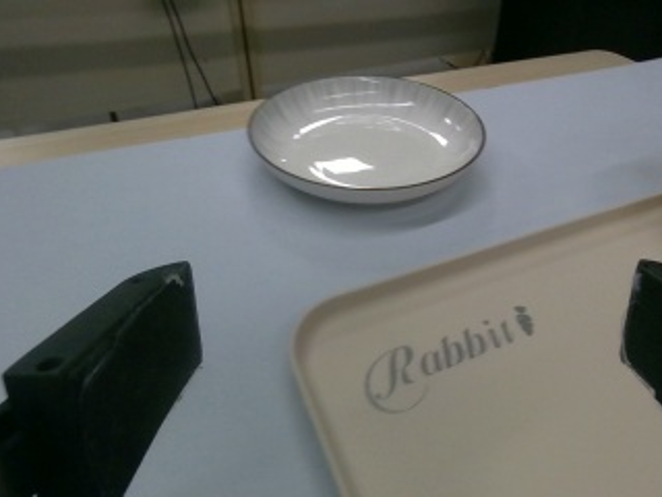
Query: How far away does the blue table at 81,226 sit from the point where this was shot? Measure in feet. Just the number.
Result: 1.0
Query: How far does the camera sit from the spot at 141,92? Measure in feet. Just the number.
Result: 4.5
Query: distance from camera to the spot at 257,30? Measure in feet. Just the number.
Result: 4.6
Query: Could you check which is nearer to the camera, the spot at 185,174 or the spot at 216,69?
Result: spot at 185,174
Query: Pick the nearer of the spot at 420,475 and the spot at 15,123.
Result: spot at 420,475
